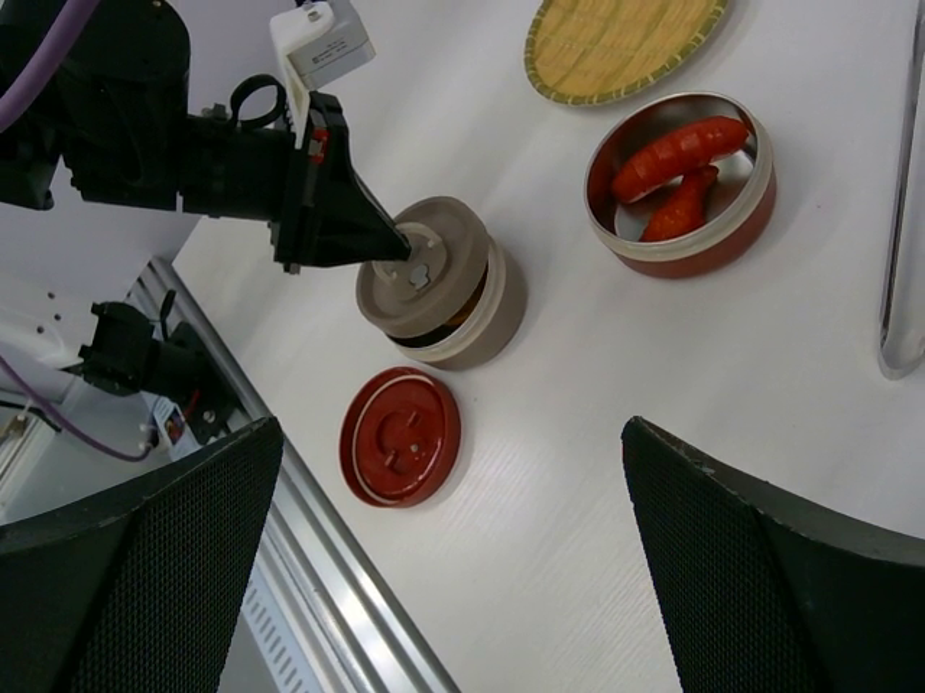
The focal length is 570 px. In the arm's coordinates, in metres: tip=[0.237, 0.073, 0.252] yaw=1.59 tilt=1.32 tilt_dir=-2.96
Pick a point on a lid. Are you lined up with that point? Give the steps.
Lid: pixel (421, 266)
Spot straight below the gripper: (675, 518)
Error right in the picture ≈ -0.139 m
Error up in the picture ≈ 0.182 m
Picture right, in the arm's axes = (cos(yaw), sin(yaw)) = (cos(1.59), sin(1.59)) = (-0.019, 1.000)
Picture up, in the arm's axes = (-sin(yaw), cos(yaw)) = (-1.000, -0.019)
Move = error right × picture right + error up × picture up = -0.139 × (-0.019, 1.000) + 0.182 × (-1.000, -0.019) = (-0.179, -0.142) m
Target = tip + move = (0.237, 0.073) + (-0.179, -0.142) = (0.058, -0.069) m
Distance to move = √((-0.179)² + (-0.142)²) = 0.228 m
Lined up (within 0.02 m)? 0.228 ≥ 0.02, so no
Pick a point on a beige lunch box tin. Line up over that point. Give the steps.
Beige lunch box tin: pixel (484, 309)
Spot straight below the gripper: (675, 518)
Error right in the picture ≈ -0.101 m
Error up in the picture ≈ 0.148 m
Picture right, in the arm's axes = (cos(yaw), sin(yaw)) = (cos(1.59), sin(1.59)) = (-0.019, 1.000)
Picture up, in the arm's axes = (-sin(yaw), cos(yaw)) = (-1.000, -0.019)
Move = error right × picture right + error up × picture up = -0.101 × (-0.019, 1.000) + 0.148 × (-1.000, -0.019) = (-0.146, -0.104) m
Target = tip + move = (0.237, 0.073) + (-0.146, -0.104) = (0.091, -0.031) m
Distance to move = √((-0.146)² + (-0.104)²) = 0.179 m
Lined up already (within 0.02 m)? 0.179 ≥ 0.02, so no
